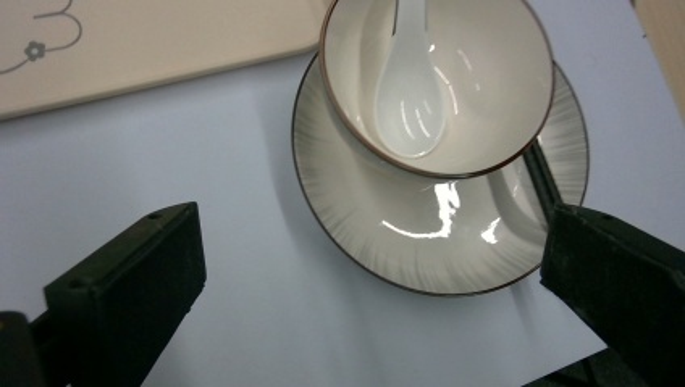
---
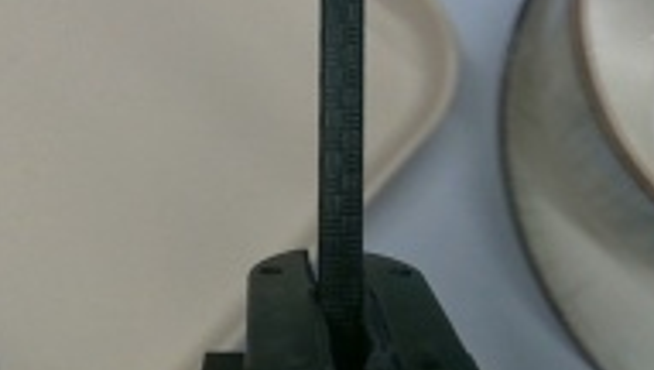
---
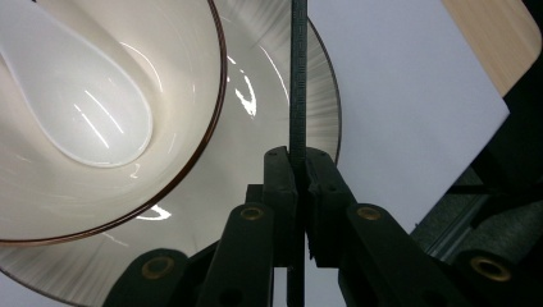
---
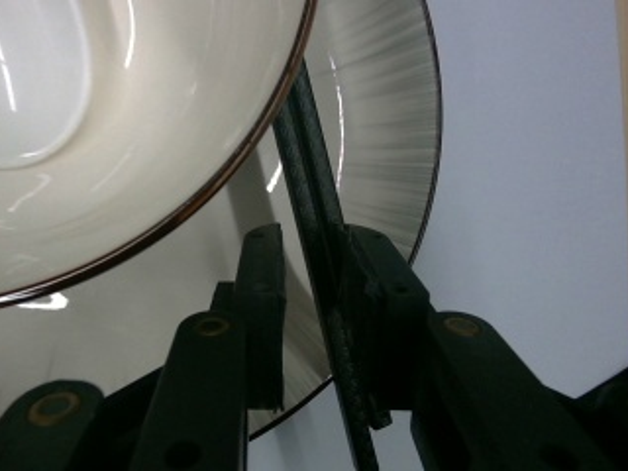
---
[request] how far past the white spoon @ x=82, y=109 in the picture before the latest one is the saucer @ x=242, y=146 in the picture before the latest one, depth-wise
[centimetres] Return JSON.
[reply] {"answer_cm": 3.9}
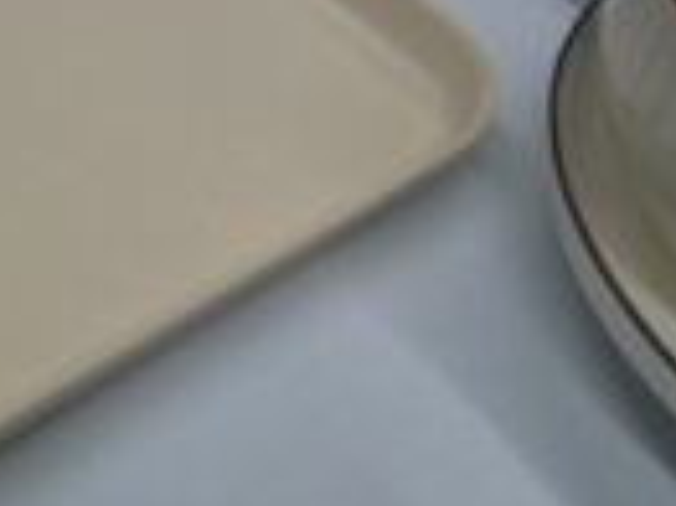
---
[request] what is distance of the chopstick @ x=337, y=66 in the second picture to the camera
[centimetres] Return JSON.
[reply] {"answer_cm": 9.1}
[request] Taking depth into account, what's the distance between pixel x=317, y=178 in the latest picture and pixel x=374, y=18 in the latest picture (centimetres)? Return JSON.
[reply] {"answer_cm": 5.8}
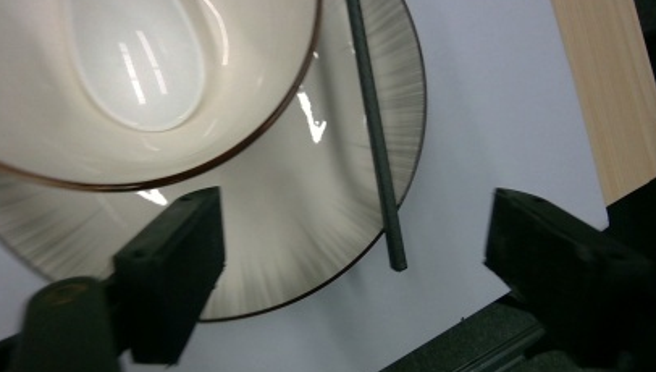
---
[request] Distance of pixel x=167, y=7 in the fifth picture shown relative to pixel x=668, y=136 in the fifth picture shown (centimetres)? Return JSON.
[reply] {"answer_cm": 12.6}
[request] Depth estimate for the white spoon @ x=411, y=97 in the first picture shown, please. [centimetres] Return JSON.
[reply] {"answer_cm": 20.1}
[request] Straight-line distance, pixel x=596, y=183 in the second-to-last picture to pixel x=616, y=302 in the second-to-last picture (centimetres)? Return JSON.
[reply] {"answer_cm": 3.7}
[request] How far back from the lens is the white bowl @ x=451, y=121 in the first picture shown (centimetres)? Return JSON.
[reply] {"answer_cm": 21.2}
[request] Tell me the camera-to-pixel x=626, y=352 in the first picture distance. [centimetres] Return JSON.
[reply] {"answer_cm": 7.0}
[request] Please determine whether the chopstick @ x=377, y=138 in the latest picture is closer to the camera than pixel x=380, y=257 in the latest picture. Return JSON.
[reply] {"answer": true}
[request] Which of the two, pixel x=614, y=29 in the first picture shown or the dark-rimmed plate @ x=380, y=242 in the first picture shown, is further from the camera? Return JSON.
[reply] {"answer": "pixel x=614, y=29 in the first picture shown"}
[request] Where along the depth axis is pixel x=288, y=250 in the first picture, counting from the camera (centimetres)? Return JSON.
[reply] {"answer_cm": 21.4}
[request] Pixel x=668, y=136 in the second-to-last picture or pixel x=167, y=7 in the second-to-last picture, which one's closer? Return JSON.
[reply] {"answer": "pixel x=668, y=136 in the second-to-last picture"}
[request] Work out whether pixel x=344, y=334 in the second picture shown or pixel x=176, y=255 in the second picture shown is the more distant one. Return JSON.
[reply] {"answer": "pixel x=176, y=255 in the second picture shown"}
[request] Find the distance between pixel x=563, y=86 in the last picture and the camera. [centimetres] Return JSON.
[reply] {"answer_cm": 21.4}
